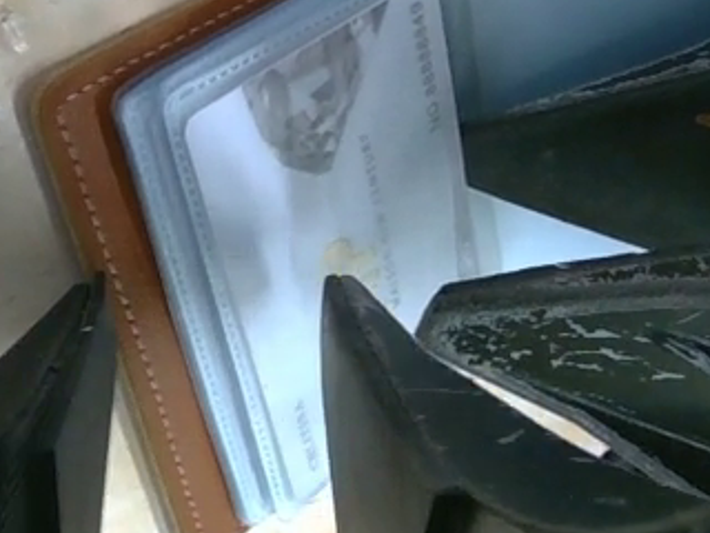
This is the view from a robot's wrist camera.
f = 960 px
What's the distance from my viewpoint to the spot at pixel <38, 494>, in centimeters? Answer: 8.3 cm
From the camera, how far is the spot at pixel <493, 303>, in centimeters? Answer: 15.2 cm
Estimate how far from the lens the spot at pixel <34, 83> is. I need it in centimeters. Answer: 13.0 cm
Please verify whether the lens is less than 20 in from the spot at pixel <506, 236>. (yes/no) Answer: yes
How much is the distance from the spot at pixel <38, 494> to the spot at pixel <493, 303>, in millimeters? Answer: 85 mm
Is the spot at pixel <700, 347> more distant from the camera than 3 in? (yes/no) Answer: yes
